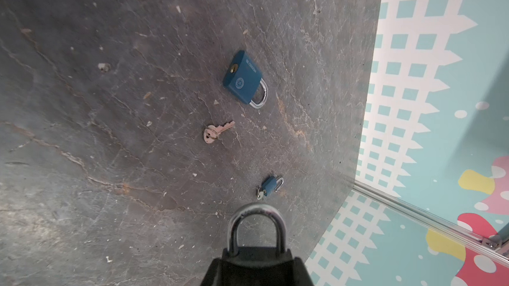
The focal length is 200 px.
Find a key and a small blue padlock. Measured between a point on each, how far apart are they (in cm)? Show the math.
Key: at (212, 132), depth ≈ 21.1 cm
Small blue padlock: at (243, 79), depth ≈ 20.2 cm
Gap in the image plane ≈ 6.0 cm
Depth gap = 21.1 - 20.2 = 0.9 cm
Distance = √(gap in the image plane² + depth gap²) = √(6.0² + 0.9²) = 6.1 cm
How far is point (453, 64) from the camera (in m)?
0.419
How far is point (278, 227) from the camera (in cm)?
9.6
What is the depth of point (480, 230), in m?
0.607
